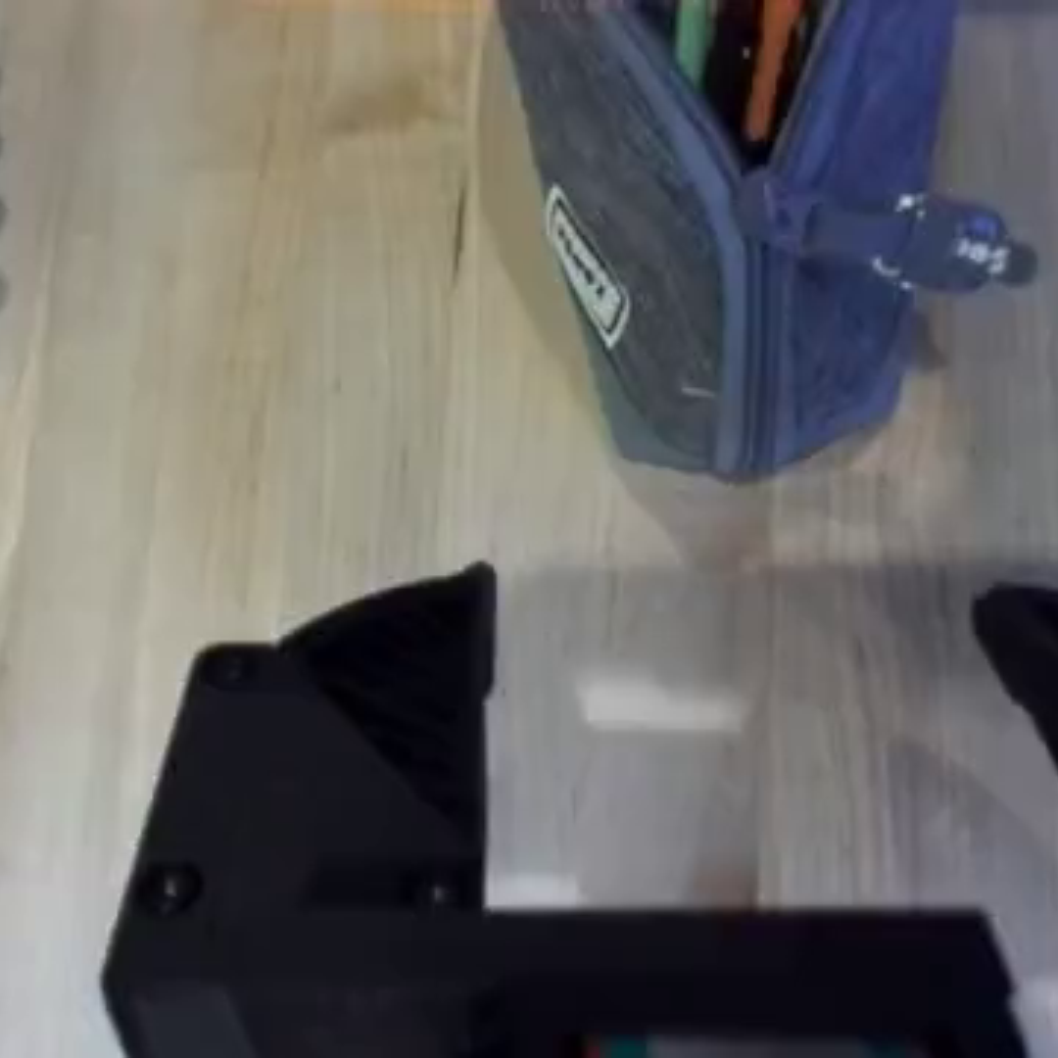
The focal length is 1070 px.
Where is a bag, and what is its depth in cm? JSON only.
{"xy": [745, 268], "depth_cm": 21.3}
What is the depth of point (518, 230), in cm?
31.3
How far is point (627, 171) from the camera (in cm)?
23.0
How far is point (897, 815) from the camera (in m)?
0.264
